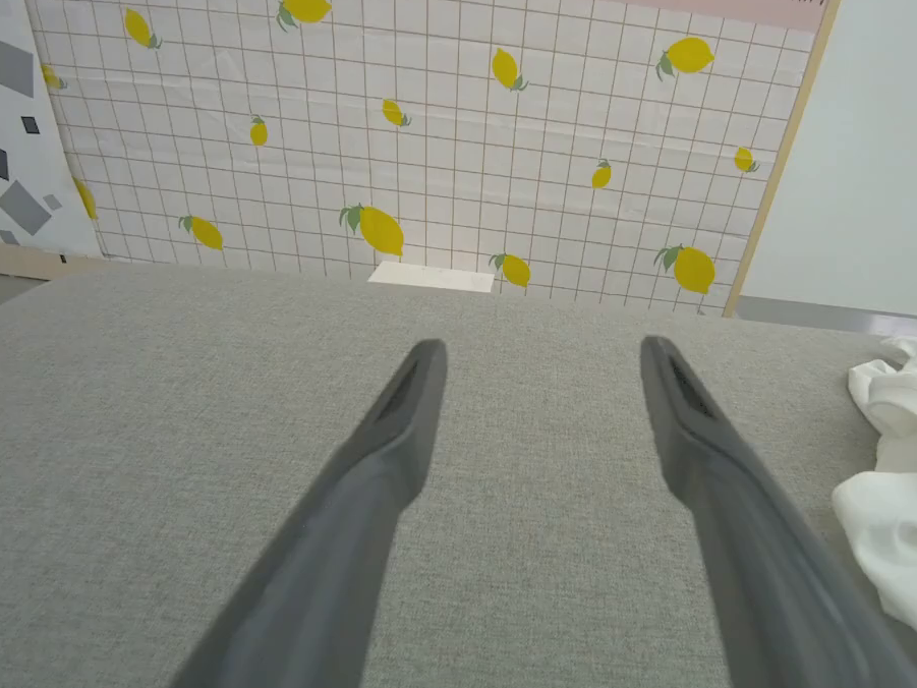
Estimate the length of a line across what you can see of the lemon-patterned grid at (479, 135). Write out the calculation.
Physical span ≈ 125.2 cm
Edges: (53, 95), (772, 164)
Apparent span = √((772 - 53)² + (164 - 95)²) = 722 px
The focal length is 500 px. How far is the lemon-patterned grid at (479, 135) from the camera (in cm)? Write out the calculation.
Distance from the camera = focal length · physical span / apparent span = 500 · 125.2 / 722 = 86.7 cm
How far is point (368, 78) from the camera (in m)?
0.818
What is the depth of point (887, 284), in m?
1.130
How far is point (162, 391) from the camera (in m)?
0.297
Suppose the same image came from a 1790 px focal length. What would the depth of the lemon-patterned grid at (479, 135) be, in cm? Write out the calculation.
Distance from the camera = focal length · physical span / apparent span = 1790 · 125.2 / 722 = 310.4 cm
